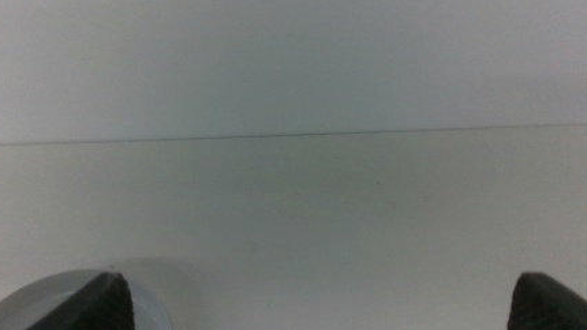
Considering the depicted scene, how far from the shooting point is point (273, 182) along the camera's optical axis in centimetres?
60.1

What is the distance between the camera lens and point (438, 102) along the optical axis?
595 millimetres

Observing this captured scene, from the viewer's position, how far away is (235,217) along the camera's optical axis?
57.9 cm

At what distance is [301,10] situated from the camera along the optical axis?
54.1 centimetres

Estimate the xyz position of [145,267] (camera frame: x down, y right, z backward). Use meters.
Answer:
(0.092, -0.132, -0.553)

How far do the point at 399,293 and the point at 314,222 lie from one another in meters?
0.104

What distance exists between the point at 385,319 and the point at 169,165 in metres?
0.278

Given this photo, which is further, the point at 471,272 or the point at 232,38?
the point at 232,38

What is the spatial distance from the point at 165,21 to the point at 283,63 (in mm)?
115

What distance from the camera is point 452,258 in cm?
51.1

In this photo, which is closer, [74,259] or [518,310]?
[518,310]

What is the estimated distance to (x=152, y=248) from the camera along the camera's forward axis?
1.857 ft

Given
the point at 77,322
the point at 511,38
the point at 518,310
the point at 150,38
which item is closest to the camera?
the point at 77,322

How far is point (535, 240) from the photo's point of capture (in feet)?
1.683

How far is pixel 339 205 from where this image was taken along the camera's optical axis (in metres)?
0.570

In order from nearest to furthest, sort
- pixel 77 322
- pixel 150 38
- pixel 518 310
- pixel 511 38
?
1. pixel 77 322
2. pixel 518 310
3. pixel 511 38
4. pixel 150 38

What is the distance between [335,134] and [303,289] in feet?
0.601

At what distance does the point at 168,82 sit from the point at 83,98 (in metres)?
0.101

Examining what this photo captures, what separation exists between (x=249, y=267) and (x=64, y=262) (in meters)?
0.174

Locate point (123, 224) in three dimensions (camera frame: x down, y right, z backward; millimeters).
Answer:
(57, -162, -590)

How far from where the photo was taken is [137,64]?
605 millimetres

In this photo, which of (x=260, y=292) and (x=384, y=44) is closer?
(x=260, y=292)

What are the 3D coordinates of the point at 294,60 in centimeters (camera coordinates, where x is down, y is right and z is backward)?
(-9.8, 0.1, -57.8)
